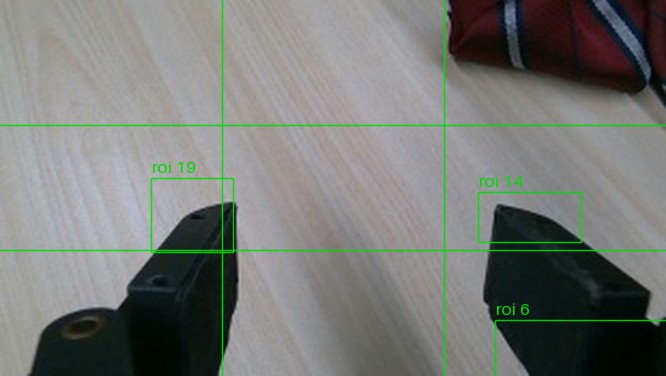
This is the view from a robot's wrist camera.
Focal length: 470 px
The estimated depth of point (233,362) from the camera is 14.7 cm.
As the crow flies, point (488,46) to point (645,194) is 7.1 cm.
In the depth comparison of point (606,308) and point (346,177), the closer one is point (606,308).
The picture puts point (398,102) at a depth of 17.0 cm.
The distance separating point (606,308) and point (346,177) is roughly 10.3 cm.
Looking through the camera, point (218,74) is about 17.9 cm away.
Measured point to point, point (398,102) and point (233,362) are 10.6 cm apart.
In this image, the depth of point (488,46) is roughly 16.3 cm.
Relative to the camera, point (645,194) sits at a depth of 15.6 cm.
